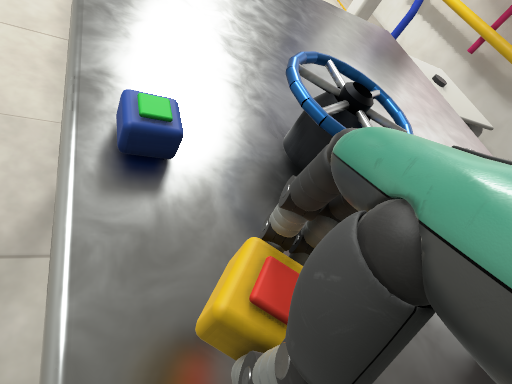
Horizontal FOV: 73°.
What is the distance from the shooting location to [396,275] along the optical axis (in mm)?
88

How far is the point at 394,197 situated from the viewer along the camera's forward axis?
101mm

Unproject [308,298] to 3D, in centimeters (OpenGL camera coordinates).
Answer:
(1.6, -3.2, -10.5)

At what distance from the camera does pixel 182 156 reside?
0.387 meters

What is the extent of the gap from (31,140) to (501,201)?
151.9 centimetres

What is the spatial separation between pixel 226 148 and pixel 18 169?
43.27 inches

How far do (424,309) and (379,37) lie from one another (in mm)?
1211

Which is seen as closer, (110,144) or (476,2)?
(110,144)

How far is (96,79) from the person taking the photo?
0.399m

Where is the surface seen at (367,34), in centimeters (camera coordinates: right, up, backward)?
(34.8, 49.2, -107.3)

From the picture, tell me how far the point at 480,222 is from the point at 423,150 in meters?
0.036

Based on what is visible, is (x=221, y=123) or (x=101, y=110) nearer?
(x=101, y=110)

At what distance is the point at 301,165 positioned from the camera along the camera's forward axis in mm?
471

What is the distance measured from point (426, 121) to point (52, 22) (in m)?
1.850

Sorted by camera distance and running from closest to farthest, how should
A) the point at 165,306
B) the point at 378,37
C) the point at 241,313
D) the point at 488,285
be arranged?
the point at 488,285 → the point at 241,313 → the point at 165,306 → the point at 378,37

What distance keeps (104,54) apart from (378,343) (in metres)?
0.459

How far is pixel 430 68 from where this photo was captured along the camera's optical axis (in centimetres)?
174.1

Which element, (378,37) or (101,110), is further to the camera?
(378,37)

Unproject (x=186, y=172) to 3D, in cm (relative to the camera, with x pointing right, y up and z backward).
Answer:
(-7.6, 2.1, -37.5)

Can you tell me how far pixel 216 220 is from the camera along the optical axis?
0.354m

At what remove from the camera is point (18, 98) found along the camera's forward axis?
1.374m

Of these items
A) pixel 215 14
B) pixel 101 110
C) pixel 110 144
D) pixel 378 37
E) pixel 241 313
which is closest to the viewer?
pixel 241 313

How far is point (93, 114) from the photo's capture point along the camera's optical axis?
365 mm
